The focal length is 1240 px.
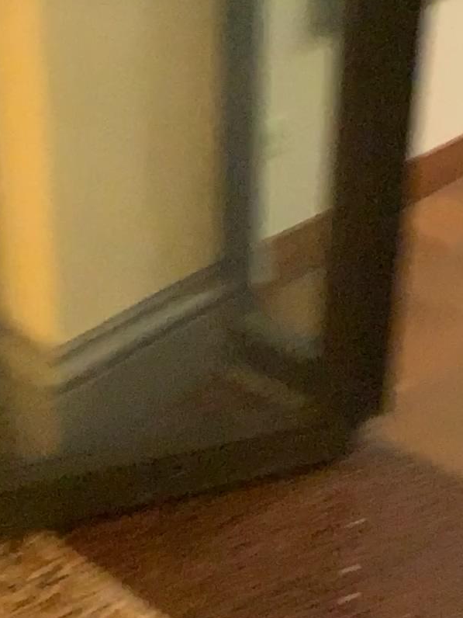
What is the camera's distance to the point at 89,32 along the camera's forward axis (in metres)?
1.90

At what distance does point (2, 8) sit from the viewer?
185 centimetres

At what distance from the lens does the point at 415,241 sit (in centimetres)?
289

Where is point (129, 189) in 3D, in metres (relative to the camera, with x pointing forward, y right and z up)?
(2.12, -0.17, 0.20)

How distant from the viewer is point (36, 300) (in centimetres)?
210

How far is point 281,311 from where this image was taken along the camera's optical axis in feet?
7.99

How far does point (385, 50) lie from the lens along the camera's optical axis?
185 centimetres

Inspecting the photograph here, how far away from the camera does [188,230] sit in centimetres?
232

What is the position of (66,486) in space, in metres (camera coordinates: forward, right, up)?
(2.03, -0.26, -0.28)

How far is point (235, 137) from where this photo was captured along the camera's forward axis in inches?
86.6

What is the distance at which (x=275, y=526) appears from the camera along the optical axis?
6.81ft
